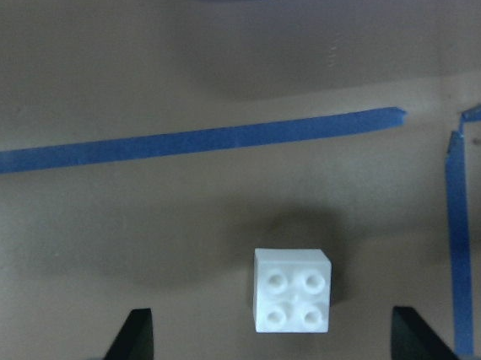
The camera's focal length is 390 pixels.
If the end effector should aim straight at the block, what in-plane move is needed? In cm, please. Reply in plain English.
Approximately 0.9 cm to the right and 1.0 cm up.
